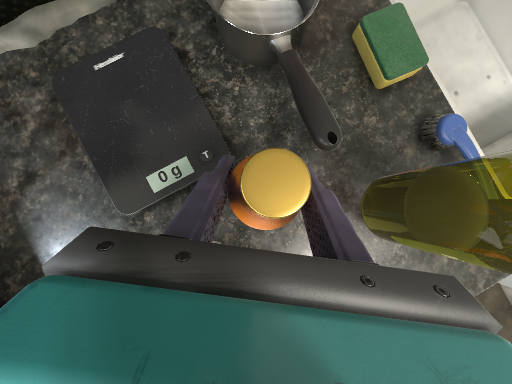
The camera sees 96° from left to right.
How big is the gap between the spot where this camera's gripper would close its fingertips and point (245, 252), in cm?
13.6

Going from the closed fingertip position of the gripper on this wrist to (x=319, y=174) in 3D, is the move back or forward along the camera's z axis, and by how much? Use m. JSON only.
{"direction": "forward", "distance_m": 0.125}

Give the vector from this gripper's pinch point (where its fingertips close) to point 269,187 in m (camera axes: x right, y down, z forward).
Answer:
(-0.003, 0.015, -0.097)

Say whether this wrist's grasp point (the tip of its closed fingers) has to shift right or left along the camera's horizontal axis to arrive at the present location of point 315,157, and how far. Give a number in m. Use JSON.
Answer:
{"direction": "right", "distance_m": 0.077}

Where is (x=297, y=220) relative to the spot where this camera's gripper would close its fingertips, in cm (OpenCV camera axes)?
(5.0, 5.8, 12.1)

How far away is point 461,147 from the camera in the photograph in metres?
0.30

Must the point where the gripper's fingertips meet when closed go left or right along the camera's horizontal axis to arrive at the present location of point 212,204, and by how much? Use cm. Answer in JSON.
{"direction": "left", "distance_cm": 3.2}

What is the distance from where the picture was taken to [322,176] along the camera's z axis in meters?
0.33

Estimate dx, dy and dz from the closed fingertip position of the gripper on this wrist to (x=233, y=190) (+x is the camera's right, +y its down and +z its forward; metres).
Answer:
(-0.024, 0.016, -0.053)

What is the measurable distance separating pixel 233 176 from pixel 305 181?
2.49 inches

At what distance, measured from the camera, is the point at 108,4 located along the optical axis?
33.5cm

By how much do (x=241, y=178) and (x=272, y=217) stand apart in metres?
0.02

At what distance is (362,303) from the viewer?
0.07 m

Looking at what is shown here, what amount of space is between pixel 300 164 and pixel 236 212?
0.07m

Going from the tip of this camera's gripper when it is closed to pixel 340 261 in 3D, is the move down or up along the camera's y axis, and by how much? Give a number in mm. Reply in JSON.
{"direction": "down", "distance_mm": 41}

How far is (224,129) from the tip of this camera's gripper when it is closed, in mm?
154

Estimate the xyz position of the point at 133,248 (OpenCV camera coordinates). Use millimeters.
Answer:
(-38, 18, 72)

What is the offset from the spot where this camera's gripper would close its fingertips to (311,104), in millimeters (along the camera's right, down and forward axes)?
(50, -76, 38)

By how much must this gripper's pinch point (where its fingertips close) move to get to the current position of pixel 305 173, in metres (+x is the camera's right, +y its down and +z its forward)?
(0.015, 0.008, -0.096)

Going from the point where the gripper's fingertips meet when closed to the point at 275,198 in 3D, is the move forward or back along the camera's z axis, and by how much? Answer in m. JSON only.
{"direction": "back", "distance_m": 0.097}
